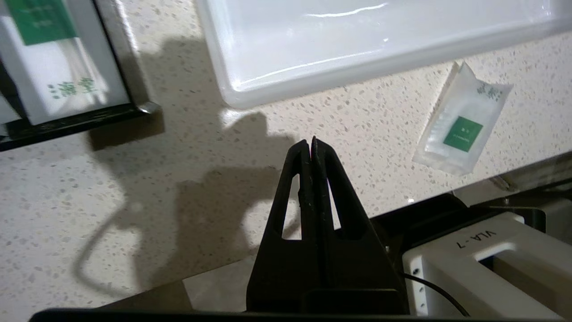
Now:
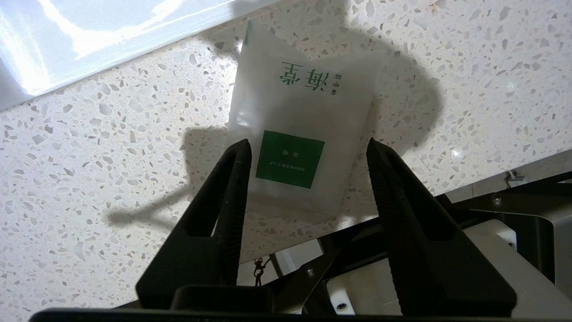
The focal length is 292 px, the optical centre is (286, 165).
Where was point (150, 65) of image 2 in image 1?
[407, 76]
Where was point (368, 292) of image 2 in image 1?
[441, 256]
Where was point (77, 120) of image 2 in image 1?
[363, 100]
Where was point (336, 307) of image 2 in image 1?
[413, 272]
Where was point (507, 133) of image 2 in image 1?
[548, 136]
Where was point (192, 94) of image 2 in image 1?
[420, 94]
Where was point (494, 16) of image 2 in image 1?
[548, 76]
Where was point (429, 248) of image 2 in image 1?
on the gripper
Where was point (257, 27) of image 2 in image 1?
[458, 65]
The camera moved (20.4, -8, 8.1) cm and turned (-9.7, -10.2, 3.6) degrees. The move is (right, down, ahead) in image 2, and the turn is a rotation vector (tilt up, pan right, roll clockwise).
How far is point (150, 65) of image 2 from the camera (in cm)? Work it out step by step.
In image 1: (407, 76)
Lens distortion: small
With the camera's turn undone = (407, 76) rotated by (9.7, 10.2, -3.6) degrees = (477, -5)
Disparity in x = 477 - 150 = 327 px
Pixels from centre = 477 - 286 = 191 px
Depth = (focal length · move right - pixels from centre · move ahead) / disparity = (292 · 20.4 - 191 · 8.1) / 327 = (5956.8 - 1547.1) / 327 = 4409.7 / 327 = 13.5 cm
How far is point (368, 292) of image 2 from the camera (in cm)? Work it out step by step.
In image 1: (441, 256)
Lens distortion: small
With the camera's turn undone = (441, 256) rotated by (9.7, 10.2, -3.6) degrees = (512, 199)
Disparity in x = 512 - 368 = 144 px
Pixels from centre = 512 - 286 = 226 px
Depth = (focal length · move right - pixels from centre · move ahead) / disparity = (292 · 20.4 - 226 · 8.1) / 144 = (5956.8 - 1830.6) / 144 = 4126.2 / 144 = 28.7 cm
